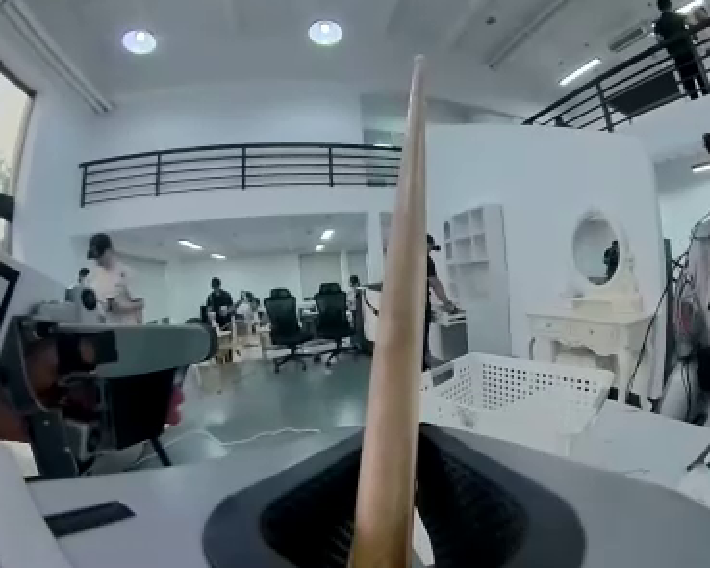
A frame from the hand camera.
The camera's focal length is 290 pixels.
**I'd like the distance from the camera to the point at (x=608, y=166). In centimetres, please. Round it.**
Approx. 168 cm

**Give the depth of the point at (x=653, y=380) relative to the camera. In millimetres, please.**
Approx. 1417 mm

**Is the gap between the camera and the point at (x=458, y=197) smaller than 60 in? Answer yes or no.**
No

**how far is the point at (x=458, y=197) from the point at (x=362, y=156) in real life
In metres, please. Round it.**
Approx. 2.09 m

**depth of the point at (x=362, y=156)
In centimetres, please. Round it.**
Approx. 498 cm

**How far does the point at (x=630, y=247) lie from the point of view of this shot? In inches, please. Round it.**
Approx. 63 in

